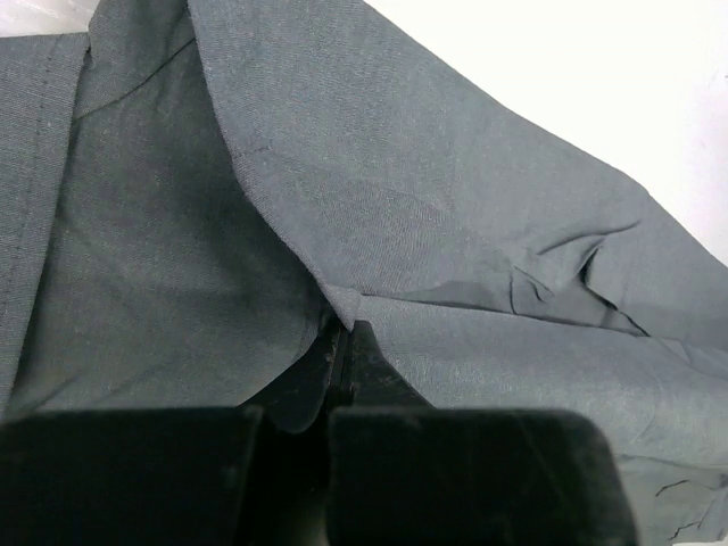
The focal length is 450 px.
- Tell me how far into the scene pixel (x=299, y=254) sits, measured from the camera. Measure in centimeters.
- 17.6 cm
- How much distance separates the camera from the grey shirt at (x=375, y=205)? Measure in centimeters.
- 18.9 cm
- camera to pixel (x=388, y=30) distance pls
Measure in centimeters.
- 17.5 cm
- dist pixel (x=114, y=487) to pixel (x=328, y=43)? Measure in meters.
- 0.166 m
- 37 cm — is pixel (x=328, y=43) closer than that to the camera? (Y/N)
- Y
